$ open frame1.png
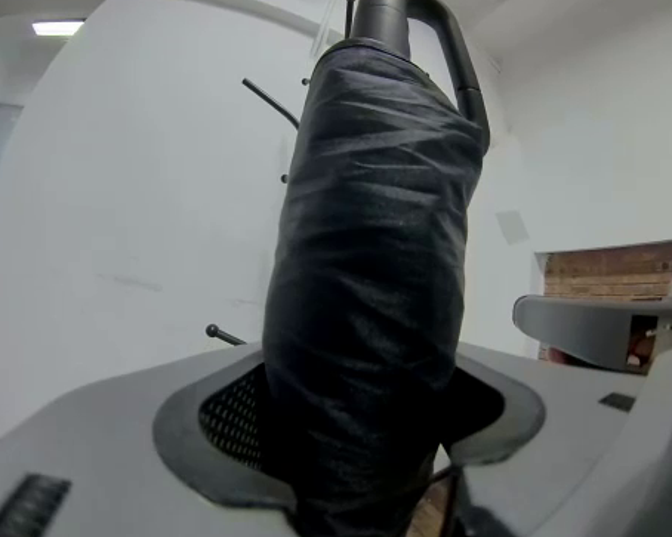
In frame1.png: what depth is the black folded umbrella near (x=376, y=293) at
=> about 6.0 cm
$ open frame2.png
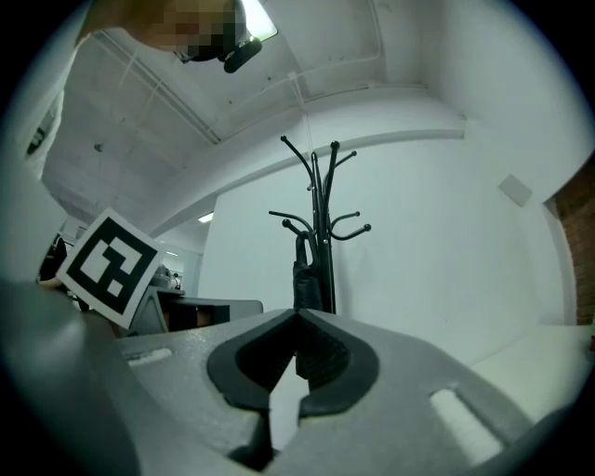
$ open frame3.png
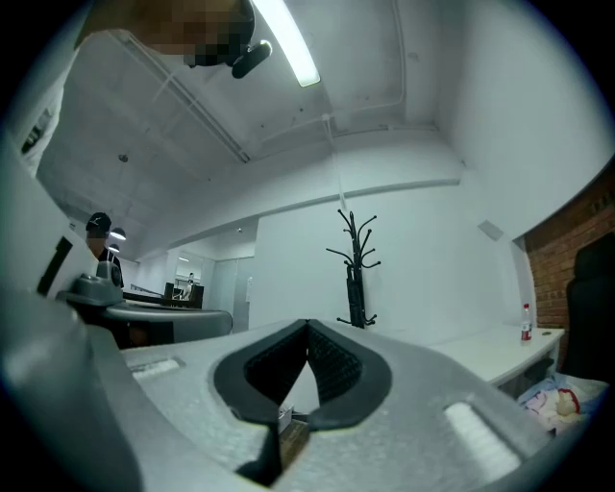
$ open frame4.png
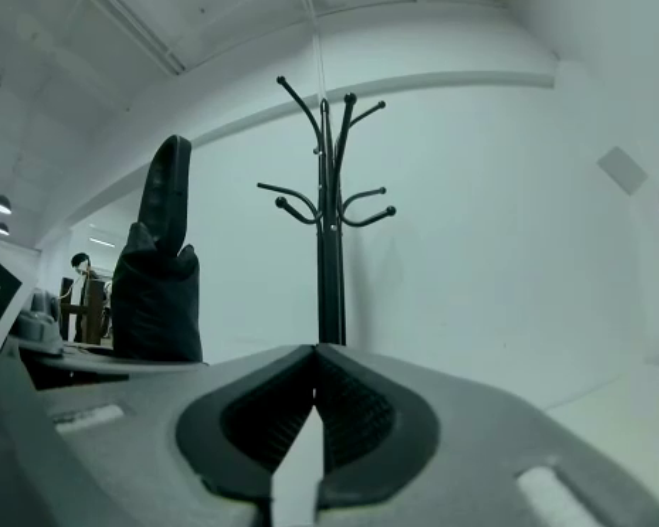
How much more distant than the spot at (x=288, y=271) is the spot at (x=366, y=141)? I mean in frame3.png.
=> about 22.4 cm
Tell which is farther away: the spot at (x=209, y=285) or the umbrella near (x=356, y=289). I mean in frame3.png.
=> the spot at (x=209, y=285)
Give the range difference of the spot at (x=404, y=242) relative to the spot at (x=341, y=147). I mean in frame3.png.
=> about -61.2 cm
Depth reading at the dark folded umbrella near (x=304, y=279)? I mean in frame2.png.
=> about 32.0 cm
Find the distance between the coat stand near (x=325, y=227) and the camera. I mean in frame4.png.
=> about 43.8 cm
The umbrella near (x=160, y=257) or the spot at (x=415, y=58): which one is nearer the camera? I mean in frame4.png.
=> the umbrella near (x=160, y=257)
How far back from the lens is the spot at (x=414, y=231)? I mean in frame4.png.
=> about 72.9 cm
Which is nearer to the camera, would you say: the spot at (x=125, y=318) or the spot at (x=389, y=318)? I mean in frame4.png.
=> the spot at (x=125, y=318)
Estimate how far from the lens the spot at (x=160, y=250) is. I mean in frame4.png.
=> about 12.5 cm
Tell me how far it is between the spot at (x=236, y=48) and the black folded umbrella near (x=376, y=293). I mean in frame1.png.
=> about 104.7 cm
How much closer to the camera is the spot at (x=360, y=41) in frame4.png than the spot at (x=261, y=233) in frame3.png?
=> 81.4 cm
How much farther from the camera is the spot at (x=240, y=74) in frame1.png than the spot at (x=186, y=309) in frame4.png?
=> 44.5 cm
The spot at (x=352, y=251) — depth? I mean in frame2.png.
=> about 67.5 cm
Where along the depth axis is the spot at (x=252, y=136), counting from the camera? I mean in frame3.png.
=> about 207.7 cm
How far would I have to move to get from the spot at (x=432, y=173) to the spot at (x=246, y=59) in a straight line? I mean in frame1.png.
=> about 98.0 cm
